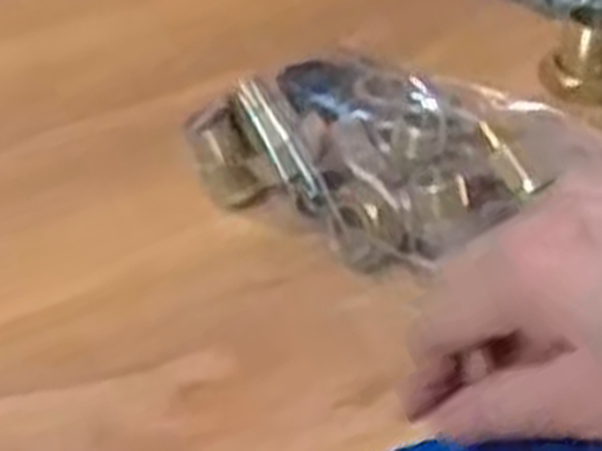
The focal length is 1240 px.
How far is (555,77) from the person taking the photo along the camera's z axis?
1.828ft

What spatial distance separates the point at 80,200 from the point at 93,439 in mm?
131

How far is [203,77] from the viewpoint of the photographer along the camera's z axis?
564 millimetres

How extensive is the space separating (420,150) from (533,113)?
49 millimetres

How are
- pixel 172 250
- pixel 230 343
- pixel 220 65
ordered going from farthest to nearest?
pixel 220 65
pixel 172 250
pixel 230 343

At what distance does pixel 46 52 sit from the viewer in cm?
64.8

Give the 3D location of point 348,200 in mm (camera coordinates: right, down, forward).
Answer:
(17, -9, 448)

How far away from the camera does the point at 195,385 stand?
41.7cm

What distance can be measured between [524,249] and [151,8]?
1.377ft

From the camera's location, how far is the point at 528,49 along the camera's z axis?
1.858 ft

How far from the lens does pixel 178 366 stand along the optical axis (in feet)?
1.392

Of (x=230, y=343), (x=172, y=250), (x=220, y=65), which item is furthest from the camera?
(x=220, y=65)

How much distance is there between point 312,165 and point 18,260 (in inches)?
4.53

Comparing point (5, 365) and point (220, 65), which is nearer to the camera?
point (5, 365)

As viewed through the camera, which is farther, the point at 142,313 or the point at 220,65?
the point at 220,65

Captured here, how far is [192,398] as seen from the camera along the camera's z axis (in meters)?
0.413

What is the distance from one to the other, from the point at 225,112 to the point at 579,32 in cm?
17.7

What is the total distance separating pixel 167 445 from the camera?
398 mm

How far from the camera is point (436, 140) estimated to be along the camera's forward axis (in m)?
0.485

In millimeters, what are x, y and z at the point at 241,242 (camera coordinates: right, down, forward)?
(-22, 7, 476)

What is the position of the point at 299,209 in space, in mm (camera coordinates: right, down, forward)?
(0, -6, 475)

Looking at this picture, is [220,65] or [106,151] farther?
[220,65]

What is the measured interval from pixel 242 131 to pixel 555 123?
0.407 feet
